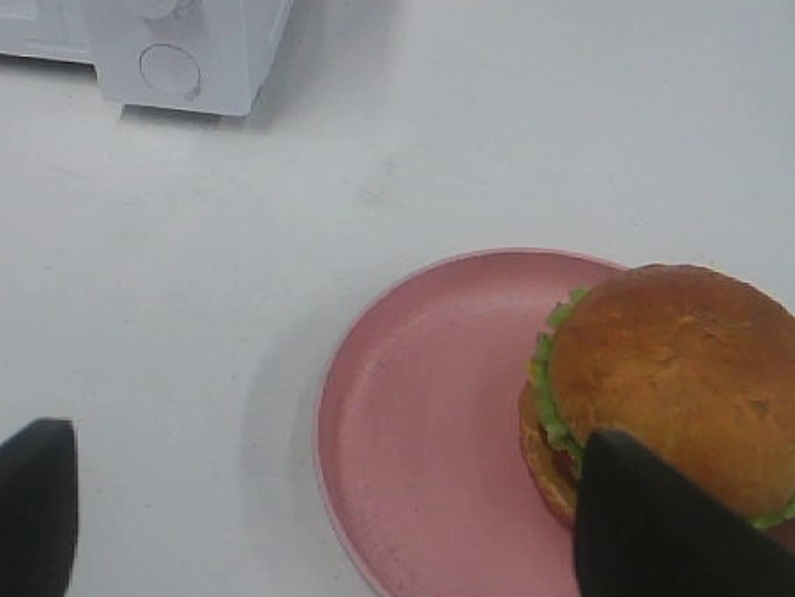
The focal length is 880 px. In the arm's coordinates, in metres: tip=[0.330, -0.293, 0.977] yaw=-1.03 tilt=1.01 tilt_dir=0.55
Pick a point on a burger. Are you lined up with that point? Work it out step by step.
Burger: at (691, 398)
Going straight down, the gripper lands: below the picture
Offset right in the picture ~ 0.125 m
Offset up in the picture ~ 0.100 m
Picture right, in the arm's axes = (cos(yaw), sin(yaw)) = (cos(-1.03), sin(-1.03)) = (0.515, -0.857)
Picture up, in the arm's axes = (-sin(yaw), cos(yaw)) = (0.857, 0.515)
Move = offset right * picture right + offset up * picture up = 0.125 * (0.515, -0.857) + 0.100 * (0.857, 0.515) = (0.150, -0.056) m
Target = tip + move = (0.330, -0.293) + (0.150, -0.056) = (0.480, -0.349) m
Length of the move = sqrt(0.150**2 + (-0.056)**2) = 0.160 m
Lined up (within 0.02 m)? 0.160 >= 0.02, so no
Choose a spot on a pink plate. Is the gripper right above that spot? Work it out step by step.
Pink plate: at (426, 451)
Going straight down, the gripper lands: below the picture
Offset right in the picture ~ 0.042 m
Offset up in the picture ~ 0.122 m
Picture right, in the arm's axes = (cos(yaw), sin(yaw)) = (cos(-1.03), sin(-1.03)) = (0.515, -0.857)
Picture up, in the arm's axes = (-sin(yaw), cos(yaw)) = (0.857, 0.515)
Move = offset right * picture right + offset up * picture up = 0.042 * (0.515, -0.857) + 0.122 * (0.857, 0.515) = (0.126, 0.027) m
Target = tip + move = (0.330, -0.293) + (0.126, 0.027) = (0.456, -0.266) m
Length of the move = sqrt(0.126**2 + 0.027**2) = 0.129 m
Lined up (within 0.02 m)? 0.129 >= 0.02, so no
